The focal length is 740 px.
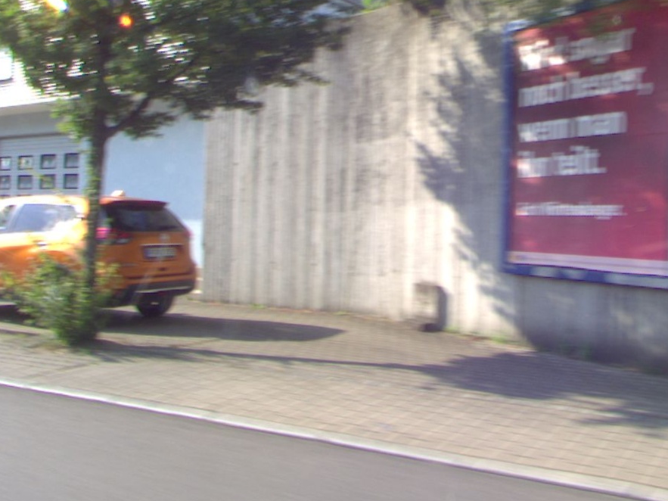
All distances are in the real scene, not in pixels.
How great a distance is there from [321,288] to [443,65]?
3925 millimetres

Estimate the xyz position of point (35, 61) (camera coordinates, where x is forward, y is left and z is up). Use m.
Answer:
(8.72, 3.34, 2.06)

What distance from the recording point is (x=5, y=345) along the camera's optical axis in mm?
8439

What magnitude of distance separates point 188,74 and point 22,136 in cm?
1424

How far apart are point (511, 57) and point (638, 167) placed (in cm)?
218

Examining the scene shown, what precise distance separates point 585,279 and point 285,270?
5871 millimetres

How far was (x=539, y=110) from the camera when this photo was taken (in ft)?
25.7

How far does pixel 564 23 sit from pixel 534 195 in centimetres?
192

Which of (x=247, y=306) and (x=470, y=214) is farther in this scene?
(x=247, y=306)

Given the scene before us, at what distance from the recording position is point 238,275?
1276cm

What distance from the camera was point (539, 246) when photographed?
7866 mm

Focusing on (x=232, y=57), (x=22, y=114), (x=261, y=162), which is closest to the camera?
(x=232, y=57)

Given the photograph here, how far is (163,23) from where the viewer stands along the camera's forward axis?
329 inches

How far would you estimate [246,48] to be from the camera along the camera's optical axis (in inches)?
306

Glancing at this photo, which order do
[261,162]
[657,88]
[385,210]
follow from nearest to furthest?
1. [657,88]
2. [385,210]
3. [261,162]

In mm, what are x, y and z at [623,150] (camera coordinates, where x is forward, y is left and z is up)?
(6846, -2785, 916)

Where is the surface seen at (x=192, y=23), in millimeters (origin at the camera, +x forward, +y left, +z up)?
(7803, 1451, 2269)

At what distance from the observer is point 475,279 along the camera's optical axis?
8.89 metres

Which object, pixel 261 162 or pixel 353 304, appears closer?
pixel 353 304

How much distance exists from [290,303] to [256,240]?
123cm

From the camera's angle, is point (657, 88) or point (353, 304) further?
point (353, 304)

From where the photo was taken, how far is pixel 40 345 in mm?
8510

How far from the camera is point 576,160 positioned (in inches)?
291
